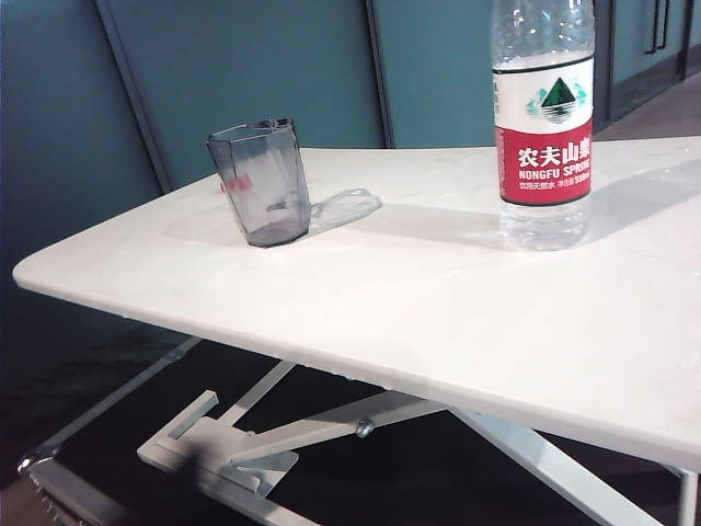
**Determine whether the spot at 114,109 is positioned at a distance of less than 1 m from the camera.**
Nope.

**Please report the distance between the lens and the spot at 43,194. (Unit: meters)**
About 1.31 m.

**How far is the spot at 221,95 from me, looking through this camera in meters?**
About 1.62 m.

